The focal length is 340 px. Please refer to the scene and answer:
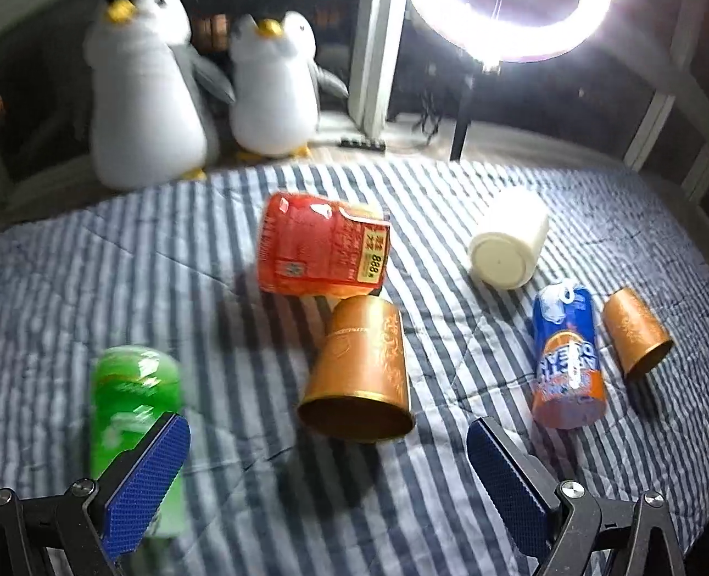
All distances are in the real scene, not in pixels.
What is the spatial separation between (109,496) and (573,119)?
3.103 feet

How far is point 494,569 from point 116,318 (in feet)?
1.303

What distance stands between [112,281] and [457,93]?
589 millimetres

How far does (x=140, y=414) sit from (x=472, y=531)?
0.248m

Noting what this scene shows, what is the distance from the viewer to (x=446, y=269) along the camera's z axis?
1.166 feet

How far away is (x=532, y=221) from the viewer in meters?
0.324

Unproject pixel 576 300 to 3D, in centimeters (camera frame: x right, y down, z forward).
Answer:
(21.0, 0.7, 26.8)

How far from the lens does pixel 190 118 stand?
1.183 feet

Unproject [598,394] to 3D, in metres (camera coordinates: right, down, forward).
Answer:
(0.197, 0.079, 0.207)

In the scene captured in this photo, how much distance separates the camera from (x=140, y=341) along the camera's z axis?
254mm

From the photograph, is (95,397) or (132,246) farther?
(132,246)

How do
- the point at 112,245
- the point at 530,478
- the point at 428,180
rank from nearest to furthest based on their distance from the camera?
the point at 530,478
the point at 112,245
the point at 428,180

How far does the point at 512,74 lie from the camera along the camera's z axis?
0.517m

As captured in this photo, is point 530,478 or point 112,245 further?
point 112,245

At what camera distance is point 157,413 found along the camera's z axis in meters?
0.175

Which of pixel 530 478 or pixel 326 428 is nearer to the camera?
pixel 530 478

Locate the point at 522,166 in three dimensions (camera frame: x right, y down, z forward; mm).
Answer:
(330, -241, 573)

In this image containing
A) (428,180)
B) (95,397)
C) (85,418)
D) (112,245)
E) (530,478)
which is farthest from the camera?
(428,180)

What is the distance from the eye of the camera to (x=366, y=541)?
18.6cm

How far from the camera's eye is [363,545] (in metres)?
0.183

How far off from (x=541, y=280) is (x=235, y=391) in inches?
14.13

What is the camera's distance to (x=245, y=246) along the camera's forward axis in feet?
1.098

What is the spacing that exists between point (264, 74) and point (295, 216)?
26.1 cm
